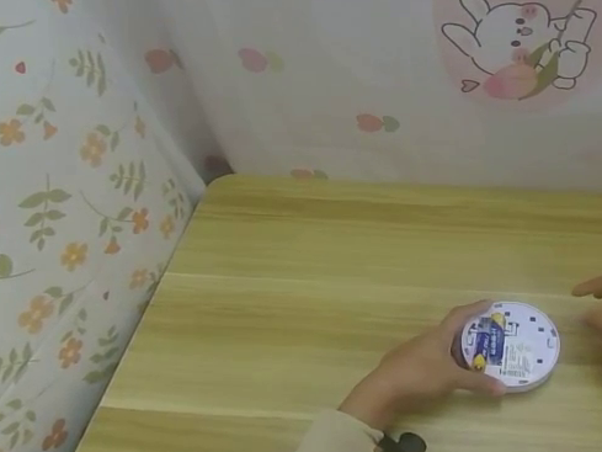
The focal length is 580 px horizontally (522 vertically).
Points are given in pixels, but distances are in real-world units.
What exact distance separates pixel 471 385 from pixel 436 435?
6.8 cm

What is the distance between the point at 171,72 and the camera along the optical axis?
2.418 feet

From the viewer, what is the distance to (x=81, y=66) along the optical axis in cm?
56.6

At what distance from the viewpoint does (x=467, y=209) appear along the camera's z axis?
713 mm

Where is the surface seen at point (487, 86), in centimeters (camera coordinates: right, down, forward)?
(19.2, -16.3, 57.4)

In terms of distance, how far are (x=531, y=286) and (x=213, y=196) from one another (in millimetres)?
424

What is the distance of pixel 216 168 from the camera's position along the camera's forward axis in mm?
888

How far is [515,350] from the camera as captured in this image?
0.540 m

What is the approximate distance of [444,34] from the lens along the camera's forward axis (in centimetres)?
53.8

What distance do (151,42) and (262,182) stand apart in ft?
0.742

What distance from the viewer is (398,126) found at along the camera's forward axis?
0.666m

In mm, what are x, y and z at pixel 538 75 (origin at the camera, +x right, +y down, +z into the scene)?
(239, -171, 549)

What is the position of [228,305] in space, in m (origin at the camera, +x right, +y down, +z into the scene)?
(-0.075, 0.096, 0.674)

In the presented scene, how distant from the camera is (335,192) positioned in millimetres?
771

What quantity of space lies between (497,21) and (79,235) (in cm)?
45.0

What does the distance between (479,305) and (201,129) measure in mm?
472

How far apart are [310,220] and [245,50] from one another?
238 mm

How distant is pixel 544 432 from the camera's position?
0.520 meters
